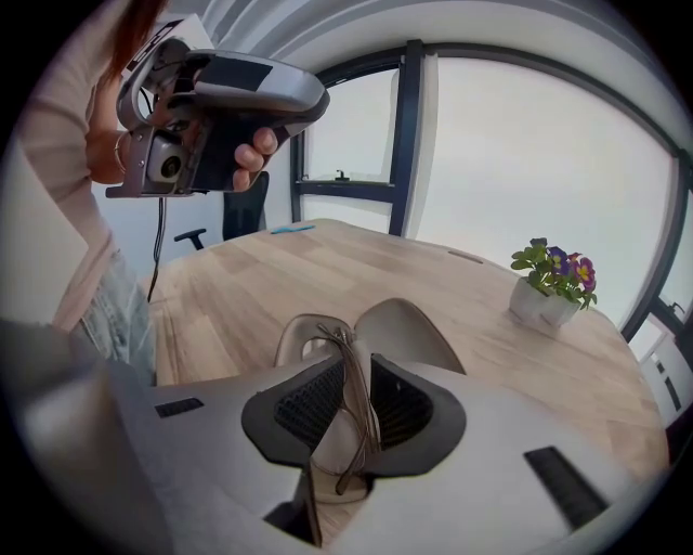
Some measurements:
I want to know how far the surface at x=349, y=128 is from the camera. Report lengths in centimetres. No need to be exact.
approximately 83 centimetres
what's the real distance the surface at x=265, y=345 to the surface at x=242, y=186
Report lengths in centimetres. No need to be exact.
approximately 17 centimetres
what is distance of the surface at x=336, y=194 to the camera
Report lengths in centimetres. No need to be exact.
approximately 105 centimetres
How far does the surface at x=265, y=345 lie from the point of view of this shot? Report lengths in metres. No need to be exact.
approximately 0.18 metres
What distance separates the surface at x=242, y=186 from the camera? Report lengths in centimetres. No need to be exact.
approximately 11 centimetres
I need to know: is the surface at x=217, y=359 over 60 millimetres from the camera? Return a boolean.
true
